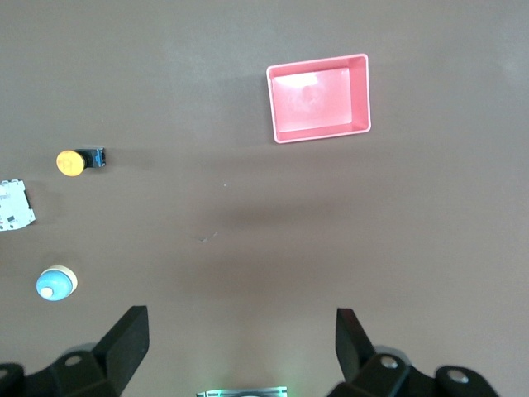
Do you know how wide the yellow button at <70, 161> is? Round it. About 4 cm
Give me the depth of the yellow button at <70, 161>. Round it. About 47 cm
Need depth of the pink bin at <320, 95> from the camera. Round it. About 52 cm
